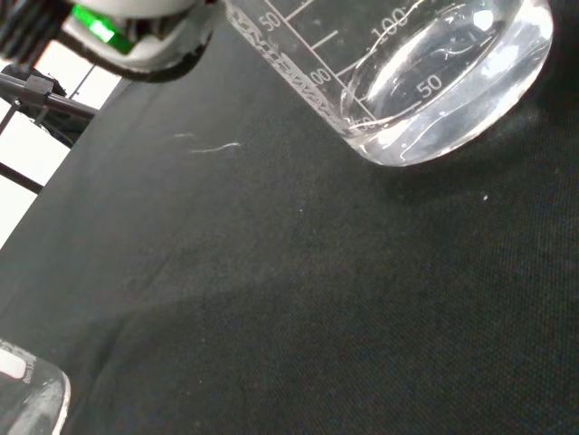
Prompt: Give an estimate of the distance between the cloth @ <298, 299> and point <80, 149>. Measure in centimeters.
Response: around 55 cm

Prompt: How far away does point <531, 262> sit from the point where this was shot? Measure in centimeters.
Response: around 11 cm

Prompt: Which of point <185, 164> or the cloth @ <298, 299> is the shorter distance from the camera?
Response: the cloth @ <298, 299>

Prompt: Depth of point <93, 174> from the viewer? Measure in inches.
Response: around 19 in

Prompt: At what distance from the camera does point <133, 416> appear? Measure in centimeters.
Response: around 18 cm

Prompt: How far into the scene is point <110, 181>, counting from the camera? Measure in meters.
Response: around 0.42 m

